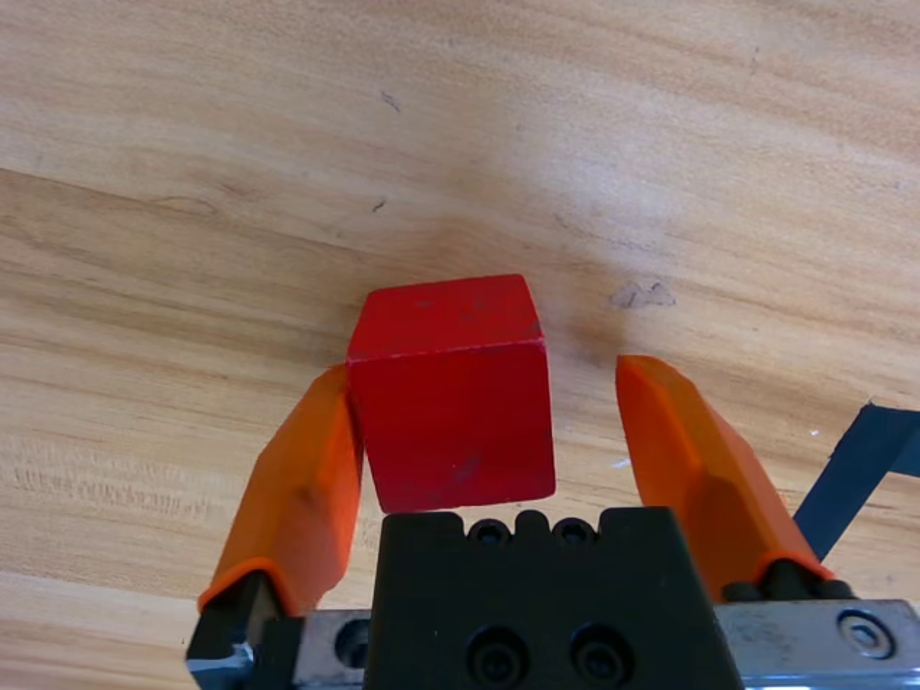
### How wide is the red cube at (449, 373) where the fingers would close on it?
(a) 4 cm
(b) 6 cm
(a)

### How far into the scene is the red cube at (449, 373), counting from the camera?
(a) 11 cm
(b) 17 cm
(a)

